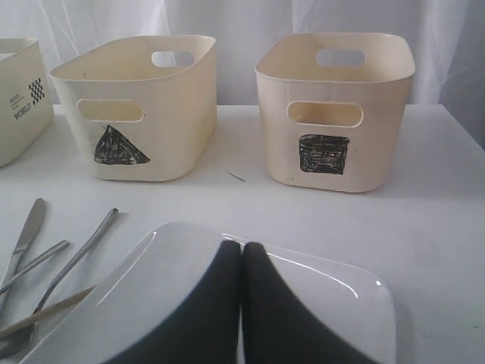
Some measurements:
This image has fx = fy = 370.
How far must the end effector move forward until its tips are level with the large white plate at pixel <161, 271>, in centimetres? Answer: 18.8 cm
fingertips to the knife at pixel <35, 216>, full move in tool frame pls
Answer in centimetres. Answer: 22.9 cm to the left; 12.7 cm down; 28.4 cm forward
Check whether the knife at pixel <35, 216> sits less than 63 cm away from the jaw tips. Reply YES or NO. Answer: YES
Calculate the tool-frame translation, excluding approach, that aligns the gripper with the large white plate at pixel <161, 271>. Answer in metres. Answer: 0.071 m to the left; 0.134 m down
